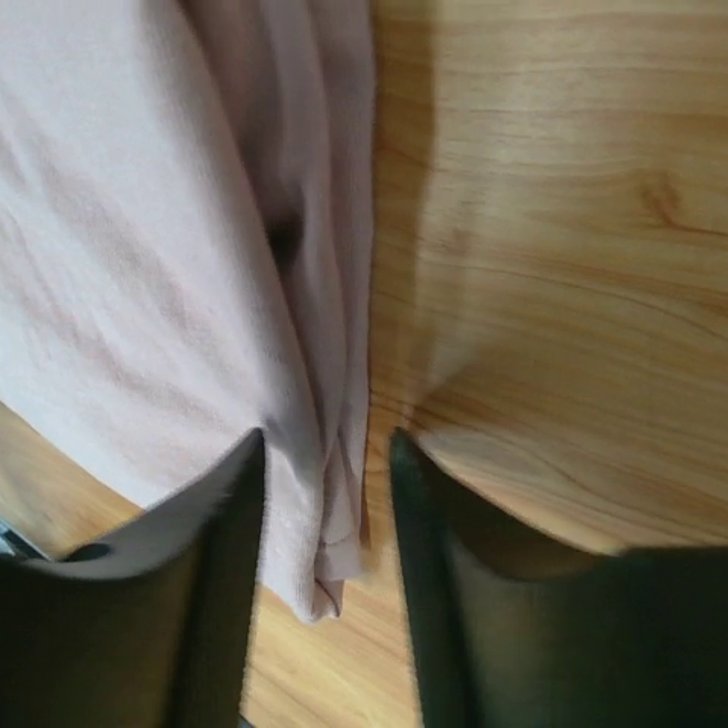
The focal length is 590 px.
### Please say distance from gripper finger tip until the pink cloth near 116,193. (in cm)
approximately 7.8 cm

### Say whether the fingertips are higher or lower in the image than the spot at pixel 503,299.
lower

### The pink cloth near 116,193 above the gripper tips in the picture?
yes

